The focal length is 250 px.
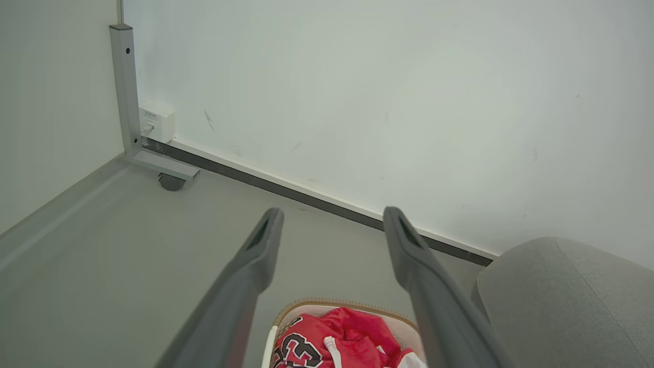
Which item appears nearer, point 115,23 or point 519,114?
point 115,23

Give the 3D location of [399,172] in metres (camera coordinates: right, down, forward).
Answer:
(0.216, -0.069, 0.751)

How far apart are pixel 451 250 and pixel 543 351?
45.8 cm

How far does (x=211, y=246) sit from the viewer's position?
61.4cm

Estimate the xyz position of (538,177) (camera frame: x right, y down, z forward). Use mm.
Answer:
(610, -53, 706)

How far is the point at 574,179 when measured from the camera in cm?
69.6

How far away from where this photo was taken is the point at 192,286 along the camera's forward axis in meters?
0.525

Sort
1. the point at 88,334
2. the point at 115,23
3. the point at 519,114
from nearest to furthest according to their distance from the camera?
the point at 88,334
the point at 115,23
the point at 519,114

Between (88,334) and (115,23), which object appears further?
(115,23)

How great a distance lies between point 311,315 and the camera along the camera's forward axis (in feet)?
1.433

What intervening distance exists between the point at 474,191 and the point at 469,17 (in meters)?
0.464

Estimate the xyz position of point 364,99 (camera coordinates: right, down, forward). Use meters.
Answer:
(0.095, -0.247, 0.644)

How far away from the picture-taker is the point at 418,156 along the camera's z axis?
71.3 centimetres

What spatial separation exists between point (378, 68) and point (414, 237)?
61.3 centimetres

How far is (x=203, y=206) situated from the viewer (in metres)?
0.702

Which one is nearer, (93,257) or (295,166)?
(93,257)

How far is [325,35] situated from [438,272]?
0.639m

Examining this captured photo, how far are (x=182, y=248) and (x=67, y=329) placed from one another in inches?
9.30

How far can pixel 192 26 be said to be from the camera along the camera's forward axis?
590 mm

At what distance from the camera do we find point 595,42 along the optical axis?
512 millimetres

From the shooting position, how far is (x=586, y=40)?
1.681 feet

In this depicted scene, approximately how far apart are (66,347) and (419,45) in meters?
0.889

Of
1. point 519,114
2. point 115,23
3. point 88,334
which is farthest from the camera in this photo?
point 519,114
